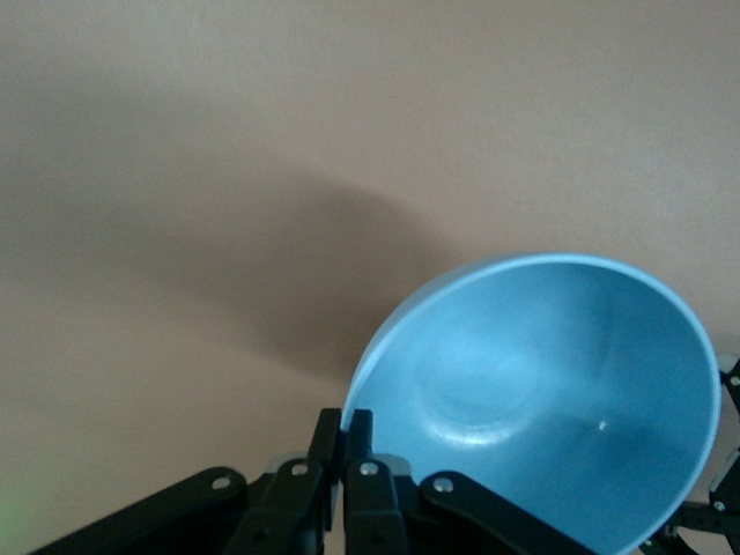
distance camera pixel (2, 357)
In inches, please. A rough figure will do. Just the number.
13
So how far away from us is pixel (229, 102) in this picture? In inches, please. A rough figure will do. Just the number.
11
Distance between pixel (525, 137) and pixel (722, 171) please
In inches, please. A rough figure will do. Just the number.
5
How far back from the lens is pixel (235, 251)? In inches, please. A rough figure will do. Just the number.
12
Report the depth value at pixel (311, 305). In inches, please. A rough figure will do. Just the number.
12
